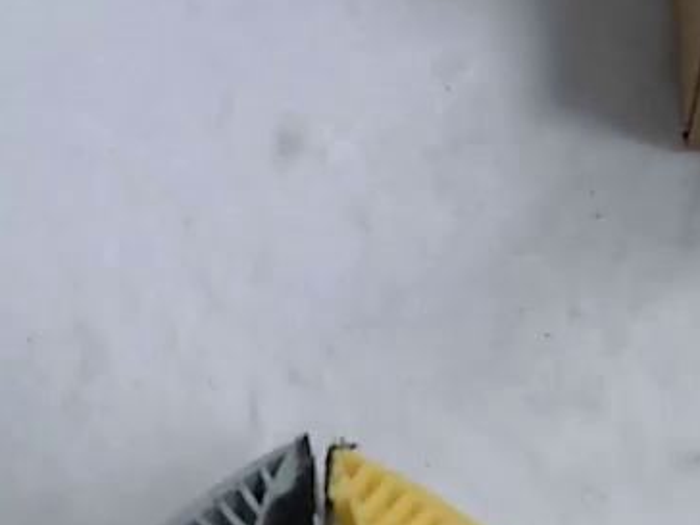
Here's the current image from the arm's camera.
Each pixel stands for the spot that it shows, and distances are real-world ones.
Question: how far apart point (x=29, y=354) and point (x=297, y=370)
Answer: Around 0.069 metres

Question: how far apart point (x=418, y=56) and point (x=193, y=212)
Answer: Around 0.077 metres

Question: how far apart point (x=137, y=277) and point (x=195, y=260)
Answer: Around 0.016 metres

Question: Does point (x=418, y=56) lie beyond 0.1 metres of the camera?
Answer: Yes

Question: Say the depth of point (x=193, y=212).
Answer: Around 0.234 metres

